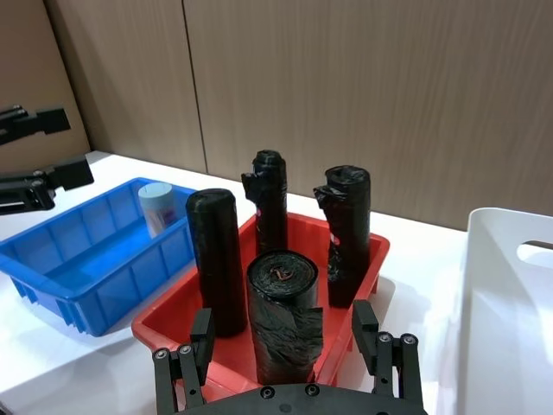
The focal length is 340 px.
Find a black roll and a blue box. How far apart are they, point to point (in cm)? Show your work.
Black roll: pixel (210, 207), depth ≈ 29.5 cm
Blue box: pixel (91, 261), depth ≈ 48.6 cm
Difference across the image ≈ 22.2 cm
Depth difference = 48.6 - 29.5 = 19.1 cm
Distance = √(difference across the image² + depth difference²) = √(22.2² + 19.1²) = 29.3 cm
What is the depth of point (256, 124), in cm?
62.8
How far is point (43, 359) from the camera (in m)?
0.352
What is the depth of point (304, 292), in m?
0.199
